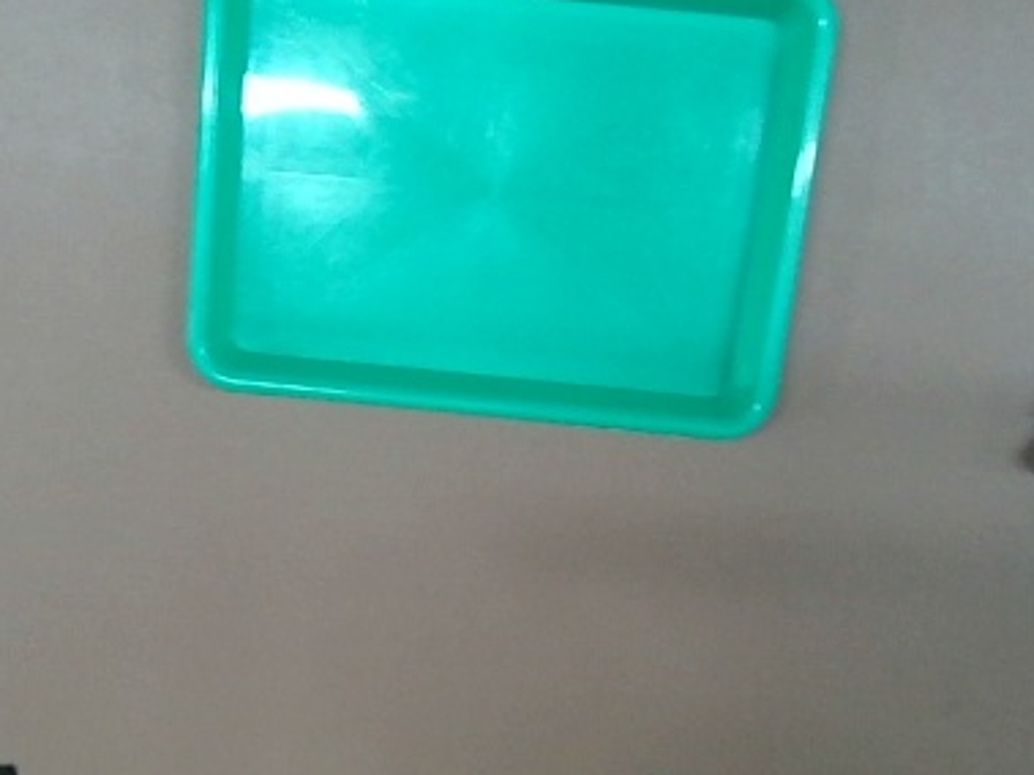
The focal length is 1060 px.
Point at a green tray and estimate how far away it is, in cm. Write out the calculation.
Pixel: (514, 184)
Edge pixels: (197, 151), (808, 211)
Size in pixels = sqrt((808 - 197)**2 + (211 - 151)**2) = 614 px
Real size ~ 33.9 cm
Depth = focal length * real size / size in pixels = 1060 * 33.9 / 614 = 58.5 cm
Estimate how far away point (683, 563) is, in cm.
64.9
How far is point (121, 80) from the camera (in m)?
0.600
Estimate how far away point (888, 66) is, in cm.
58.3
